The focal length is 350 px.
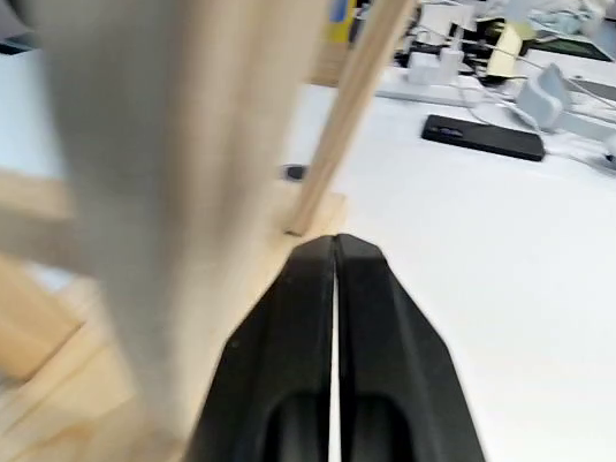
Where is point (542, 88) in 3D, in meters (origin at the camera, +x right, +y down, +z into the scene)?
(0.354, -0.216, 0.512)

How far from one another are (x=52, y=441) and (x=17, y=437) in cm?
1.7

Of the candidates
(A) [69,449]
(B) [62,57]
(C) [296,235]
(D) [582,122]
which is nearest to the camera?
(B) [62,57]

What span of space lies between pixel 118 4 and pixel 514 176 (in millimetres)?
440

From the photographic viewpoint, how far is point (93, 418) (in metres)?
0.177

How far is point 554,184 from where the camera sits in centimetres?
39.3

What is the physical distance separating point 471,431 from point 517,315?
22.9 cm

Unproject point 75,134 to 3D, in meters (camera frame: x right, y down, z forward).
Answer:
(-0.047, -0.020, 0.074)

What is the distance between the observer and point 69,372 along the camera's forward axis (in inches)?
7.61

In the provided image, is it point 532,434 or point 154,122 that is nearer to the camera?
point 154,122

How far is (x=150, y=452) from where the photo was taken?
0.166m

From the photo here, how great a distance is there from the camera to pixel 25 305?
178 mm

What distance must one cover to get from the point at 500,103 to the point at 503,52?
294mm

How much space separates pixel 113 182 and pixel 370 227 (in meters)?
0.253

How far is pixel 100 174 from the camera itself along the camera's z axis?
0.260 ft

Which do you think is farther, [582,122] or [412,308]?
[582,122]

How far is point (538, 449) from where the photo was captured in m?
0.175

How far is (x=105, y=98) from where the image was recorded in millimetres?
69

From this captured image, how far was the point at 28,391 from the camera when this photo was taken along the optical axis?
186mm

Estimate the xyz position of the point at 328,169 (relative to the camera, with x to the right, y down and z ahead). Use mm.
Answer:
(15, -43, 244)

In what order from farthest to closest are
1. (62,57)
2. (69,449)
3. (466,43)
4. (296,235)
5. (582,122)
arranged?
(466,43), (582,122), (296,235), (69,449), (62,57)

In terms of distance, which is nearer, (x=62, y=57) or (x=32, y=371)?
(x=62, y=57)

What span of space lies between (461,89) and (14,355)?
637mm
